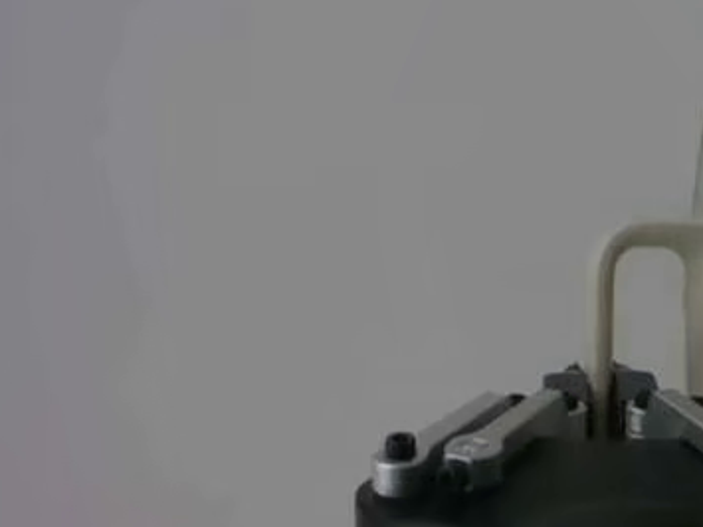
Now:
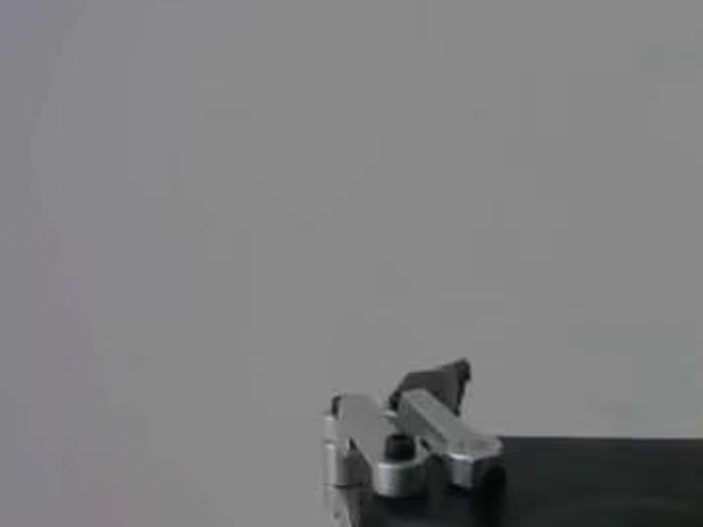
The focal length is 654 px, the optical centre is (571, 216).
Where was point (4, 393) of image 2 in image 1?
out of view
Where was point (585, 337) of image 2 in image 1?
[536, 272]
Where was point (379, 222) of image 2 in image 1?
[279, 177]
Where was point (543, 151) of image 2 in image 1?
[457, 67]
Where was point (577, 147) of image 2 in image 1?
[495, 57]
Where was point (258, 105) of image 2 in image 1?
[111, 61]
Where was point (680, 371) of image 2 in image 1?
[647, 293]
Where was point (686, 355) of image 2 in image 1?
[652, 274]
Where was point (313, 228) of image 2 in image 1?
[202, 195]
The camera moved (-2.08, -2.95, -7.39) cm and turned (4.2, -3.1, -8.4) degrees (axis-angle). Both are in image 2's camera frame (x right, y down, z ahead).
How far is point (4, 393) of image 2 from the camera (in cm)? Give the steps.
Match in image 1: out of view, so can't triangulate
Depth by eye ~ 55.4 cm
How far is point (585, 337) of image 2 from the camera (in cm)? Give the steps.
Match in image 1: (536, 272)
Lens distortion: small
With the camera's turn undone = (536, 272) rotated by (-4.2, 3.1, 8.4) degrees = (560, 317)
Parallax in x = 560 - 585 = -25 px
Pixels from centre = 560 - 571 = -11 px
Depth = (focal length * move right - pixels from centre * move ahead) / parallax = (654 * (-2.08) - (-11) * (-7.39)) / (-25) = (-1360.32 - 81.29) / (-25) = -1441.61 / (-25) = 57.7 cm
